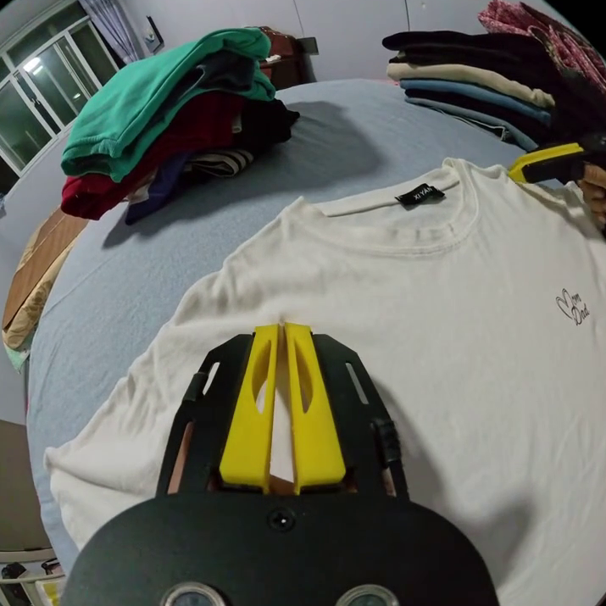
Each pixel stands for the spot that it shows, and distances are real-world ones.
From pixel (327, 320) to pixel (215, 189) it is 0.272m.
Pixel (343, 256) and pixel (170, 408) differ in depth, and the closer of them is pixel (170, 408).
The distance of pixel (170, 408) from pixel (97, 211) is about 0.369m.
